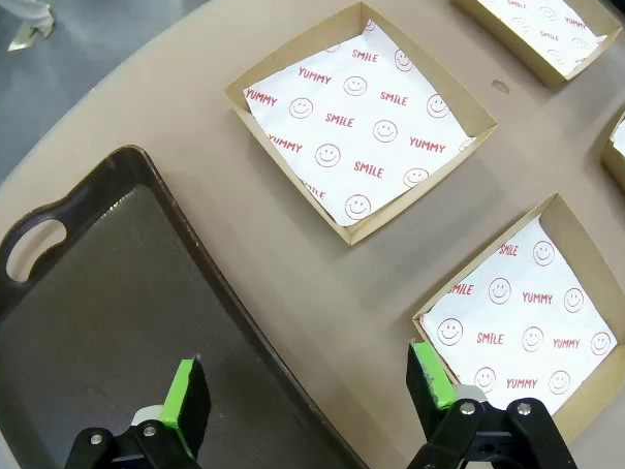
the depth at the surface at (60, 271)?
About 26.9 centimeters.
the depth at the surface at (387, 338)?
About 24.1 centimeters.
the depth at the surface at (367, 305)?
About 24.6 centimeters.
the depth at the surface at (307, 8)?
About 29.6 centimeters.
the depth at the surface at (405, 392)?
About 23.4 centimeters.
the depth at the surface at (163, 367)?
About 24.6 centimeters.
